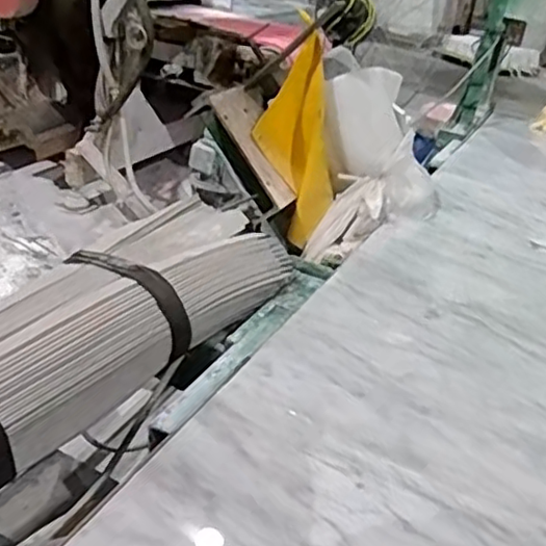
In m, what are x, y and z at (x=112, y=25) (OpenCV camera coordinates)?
(-0.582, -0.899, 2.435)

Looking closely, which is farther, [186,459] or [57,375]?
[57,375]

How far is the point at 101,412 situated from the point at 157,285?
240mm

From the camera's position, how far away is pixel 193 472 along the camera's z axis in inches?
30.90

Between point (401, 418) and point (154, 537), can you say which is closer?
point (154, 537)

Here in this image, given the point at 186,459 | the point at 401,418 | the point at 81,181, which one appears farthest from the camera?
the point at 81,181

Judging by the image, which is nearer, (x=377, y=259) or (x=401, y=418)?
(x=401, y=418)

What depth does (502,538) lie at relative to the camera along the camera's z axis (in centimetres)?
76.7

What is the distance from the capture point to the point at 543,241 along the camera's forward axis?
1539mm

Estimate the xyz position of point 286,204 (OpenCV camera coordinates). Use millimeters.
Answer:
(31, -155, 1515)

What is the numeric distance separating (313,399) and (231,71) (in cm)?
193.6

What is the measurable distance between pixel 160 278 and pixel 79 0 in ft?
5.481

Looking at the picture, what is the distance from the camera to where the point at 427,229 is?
147.9 centimetres

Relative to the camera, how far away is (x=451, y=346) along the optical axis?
43.40 inches

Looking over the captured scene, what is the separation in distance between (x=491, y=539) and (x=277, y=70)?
44.27 inches

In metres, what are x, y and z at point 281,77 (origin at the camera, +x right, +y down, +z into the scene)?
(0.019, -0.447, 1.536)

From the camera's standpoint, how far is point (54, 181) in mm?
2723

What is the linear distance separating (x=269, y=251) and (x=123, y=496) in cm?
68.5

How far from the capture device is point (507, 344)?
3.690 feet

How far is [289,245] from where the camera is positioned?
5.116ft

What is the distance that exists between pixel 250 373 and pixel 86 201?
6.166 ft

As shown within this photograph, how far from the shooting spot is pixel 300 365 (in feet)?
3.293

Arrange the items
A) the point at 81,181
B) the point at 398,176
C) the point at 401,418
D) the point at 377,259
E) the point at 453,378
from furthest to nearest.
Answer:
the point at 81,181
the point at 398,176
the point at 377,259
the point at 453,378
the point at 401,418
